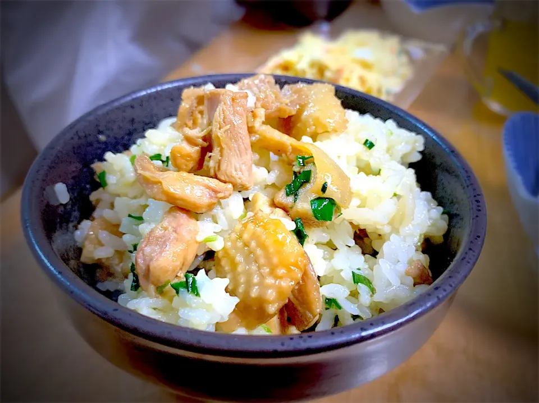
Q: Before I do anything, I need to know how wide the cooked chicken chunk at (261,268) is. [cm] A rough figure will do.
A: Looks like 2 cm.
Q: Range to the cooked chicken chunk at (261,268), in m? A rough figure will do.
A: About 0.17 m.
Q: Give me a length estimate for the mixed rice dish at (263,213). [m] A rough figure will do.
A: around 0.11 m
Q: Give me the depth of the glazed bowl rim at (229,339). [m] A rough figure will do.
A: 0.15 m, roughly.
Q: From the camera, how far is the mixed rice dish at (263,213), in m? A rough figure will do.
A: Around 0.18 m.
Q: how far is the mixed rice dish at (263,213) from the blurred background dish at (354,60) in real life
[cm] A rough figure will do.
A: ~21 cm
